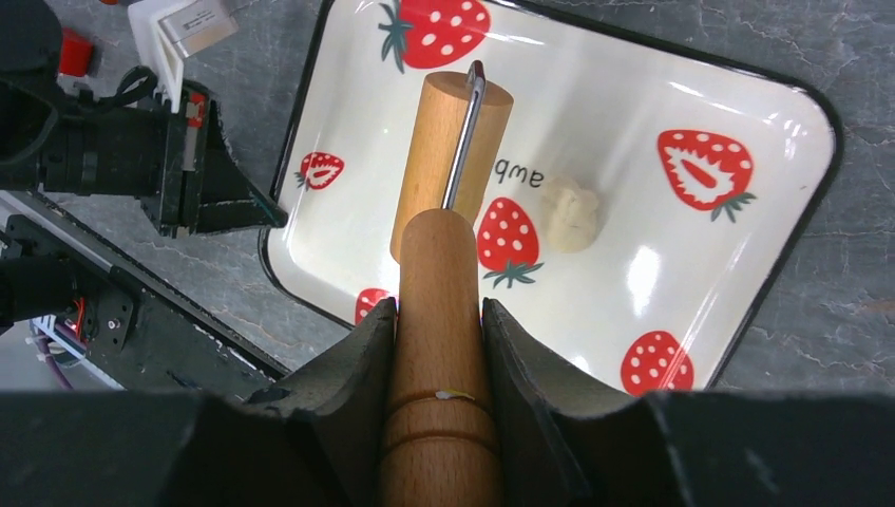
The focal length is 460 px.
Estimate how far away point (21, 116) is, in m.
0.220
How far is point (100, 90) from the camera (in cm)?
44.6
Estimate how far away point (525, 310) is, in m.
0.334
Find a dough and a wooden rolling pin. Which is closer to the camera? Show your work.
Dough: pixel (570, 203), depth: about 31.4 cm
Wooden rolling pin: pixel (439, 465), depth: about 9.2 cm
Depths: 9.2 < 31.4
Closer to the camera: wooden rolling pin
